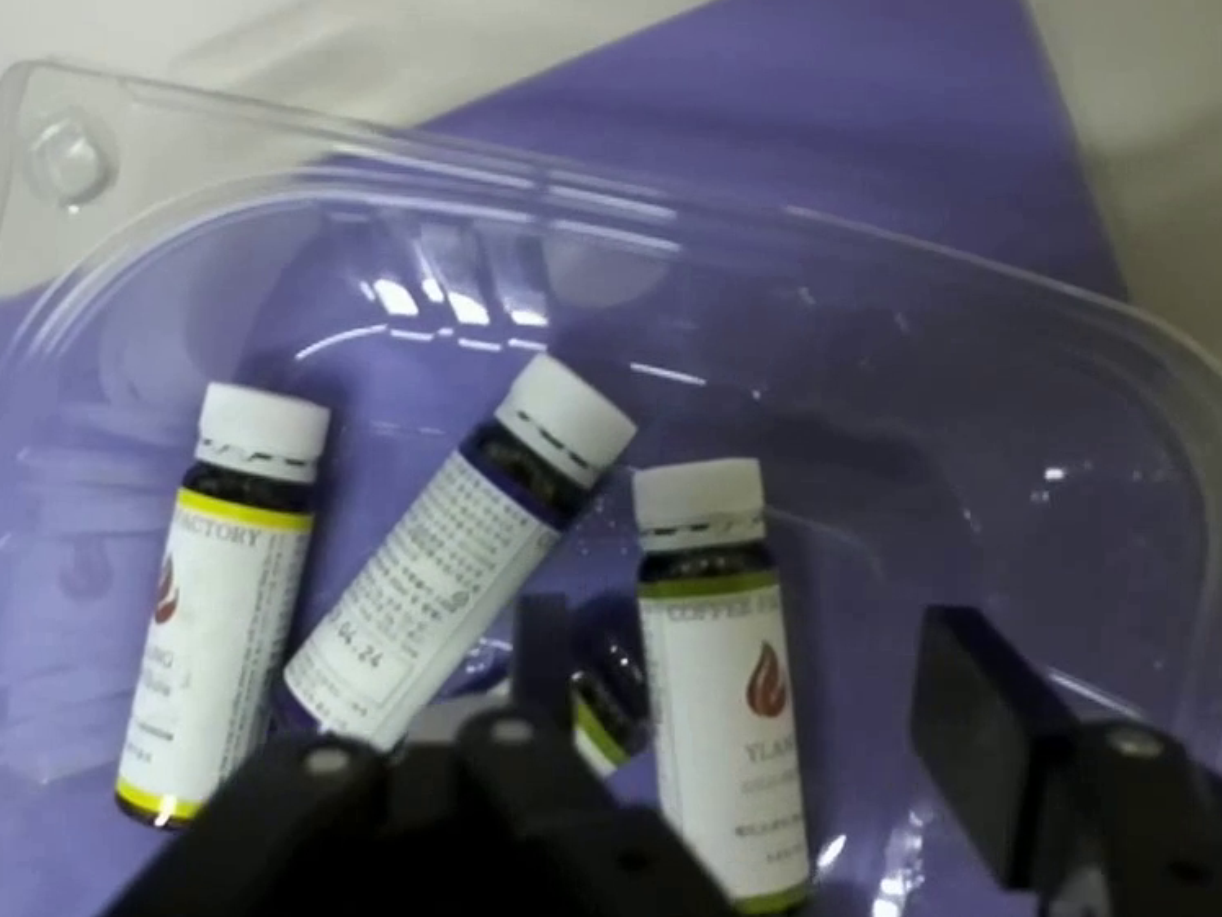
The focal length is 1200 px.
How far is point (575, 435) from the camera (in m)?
0.197
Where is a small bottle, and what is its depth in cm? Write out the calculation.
Position in the image: (245, 515)
Opposite edges: (156, 597), (288, 625)
Span in pixels = √((288 - 156)² + (625 - 597)²) = 135 px
Real span ≈ 2.4 cm
Distance from the camera = focal length · real span / span in pixels = 1200 · 2.4 / 135 = 21.3 cm
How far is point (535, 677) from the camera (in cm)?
13.9
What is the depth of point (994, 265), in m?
0.209
